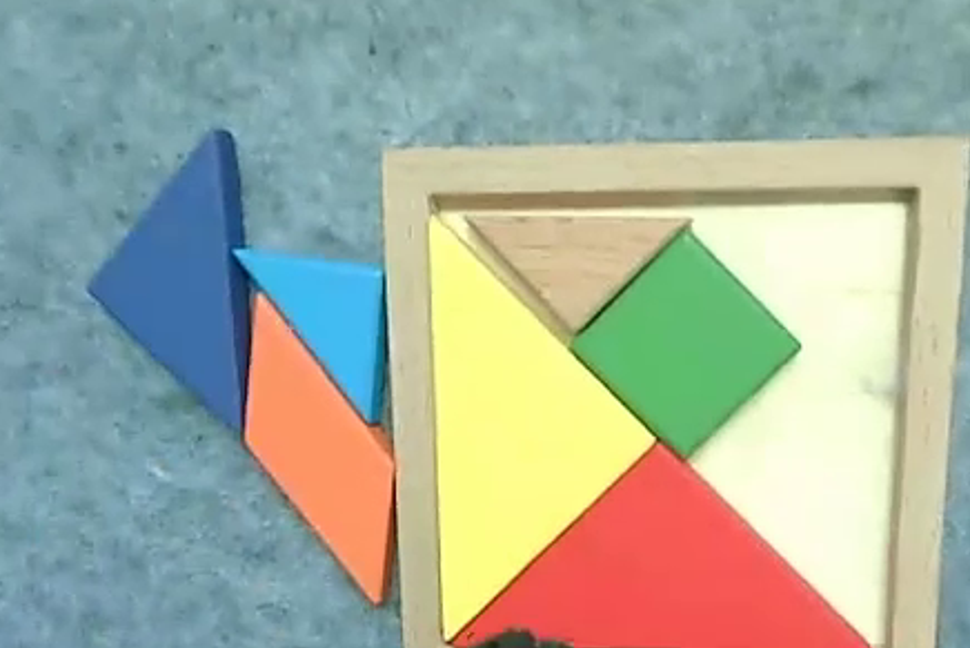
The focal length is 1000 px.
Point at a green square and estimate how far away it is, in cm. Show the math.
Location: (686, 344)
Edges: (627, 288), (742, 403)
Size in pixels = √((742 - 627)² + (403 - 288)²) = 163 px
Physical size ≈ 3.4 cm
Distance from the camera = focal length × physical size / size in pixels = 1000 × 3.4 / 163 = 20.9 cm
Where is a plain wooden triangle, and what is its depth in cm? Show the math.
Location: (577, 261)
Edges: (576, 330), (579, 217)
Size in pixels = √((579 - 576)² + (330 - 217)²) = 113 px
Physical size ≈ 2.3 cm
Distance from the camera = focal length × physical size / size in pixels = 1000 × 2.3 / 113 = 20.4 cm
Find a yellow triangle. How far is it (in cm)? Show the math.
Location: (537, 439)
Edges: (437, 428), (637, 422)
Size in pixels = √((637 - 437)² + (428 - 422)²) = 200 px
Physical size ≈ 4.5 cm
Distance from the camera = focal length × physical size / size in pixels = 1000 × 4.5 / 200 = 22.5 cm
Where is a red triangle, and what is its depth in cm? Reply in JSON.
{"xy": [659, 566], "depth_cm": 22.3}
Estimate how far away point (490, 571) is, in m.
0.228
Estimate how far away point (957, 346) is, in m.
0.217
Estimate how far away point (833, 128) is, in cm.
21.0
